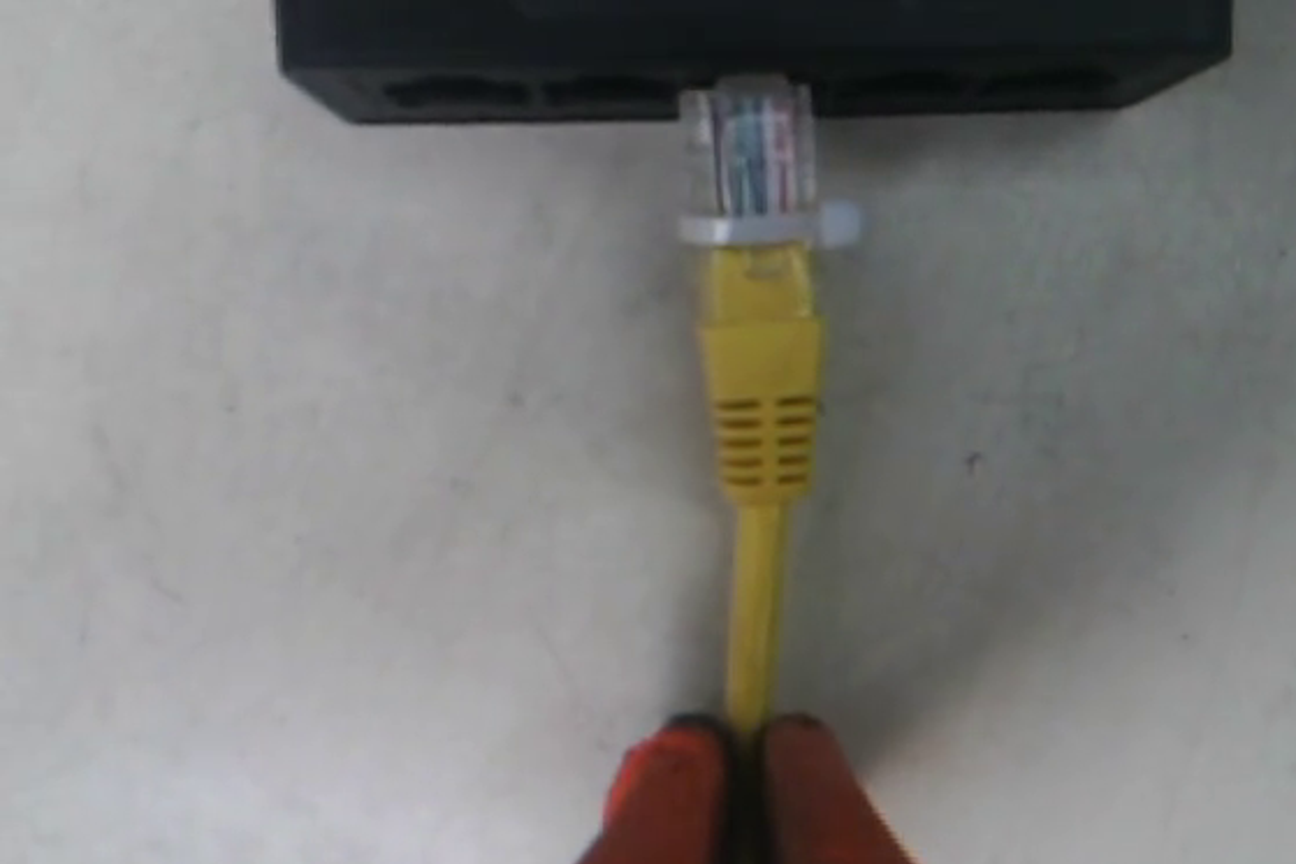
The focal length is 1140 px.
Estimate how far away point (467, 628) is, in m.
0.125
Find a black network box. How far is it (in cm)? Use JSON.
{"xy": [379, 54], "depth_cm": 9.2}
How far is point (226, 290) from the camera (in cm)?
11.8
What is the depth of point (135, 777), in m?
0.124
